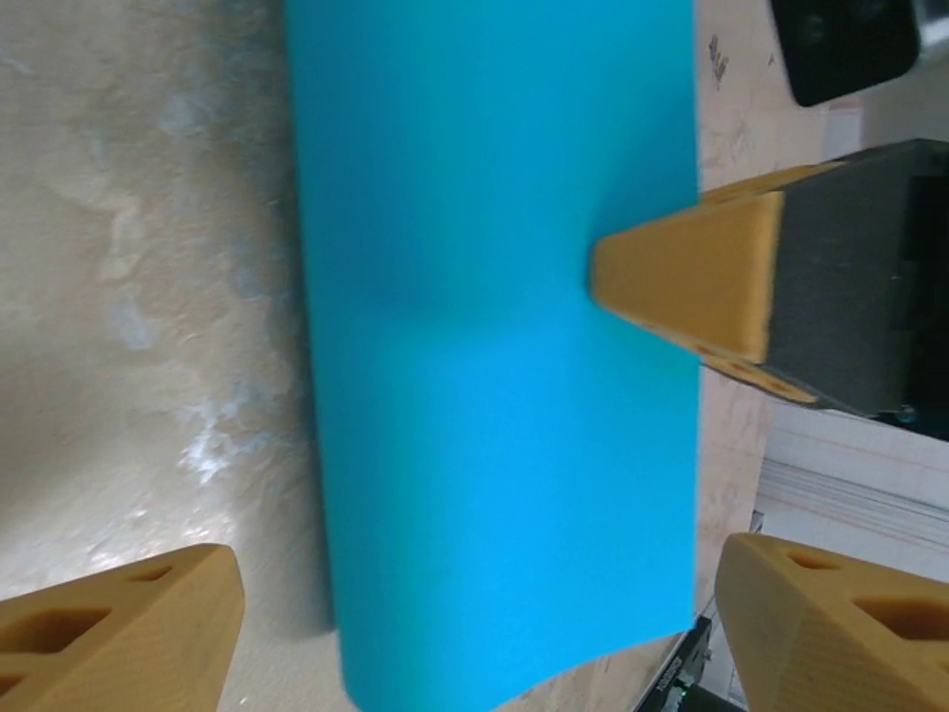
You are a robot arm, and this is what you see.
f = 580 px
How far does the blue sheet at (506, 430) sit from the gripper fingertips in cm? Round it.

4 centimeters

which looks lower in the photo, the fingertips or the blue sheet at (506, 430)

the fingertips

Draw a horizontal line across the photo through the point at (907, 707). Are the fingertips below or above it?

above

